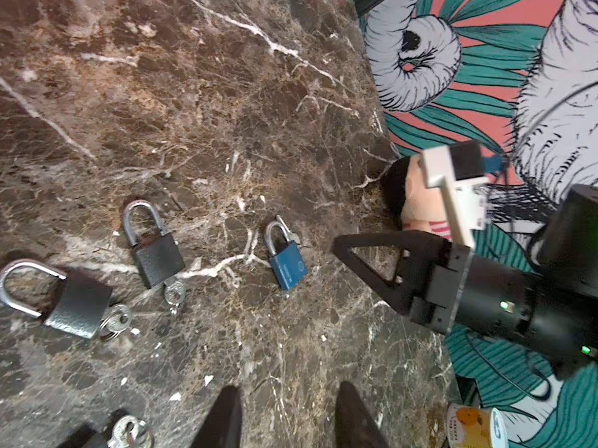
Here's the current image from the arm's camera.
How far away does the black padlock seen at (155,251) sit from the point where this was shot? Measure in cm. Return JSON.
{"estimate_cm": 25.1}
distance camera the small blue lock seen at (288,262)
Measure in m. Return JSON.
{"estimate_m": 0.344}
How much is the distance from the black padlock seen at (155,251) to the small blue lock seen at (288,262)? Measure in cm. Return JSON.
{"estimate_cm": 13.7}
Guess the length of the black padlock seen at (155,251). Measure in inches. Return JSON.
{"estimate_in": 2.4}
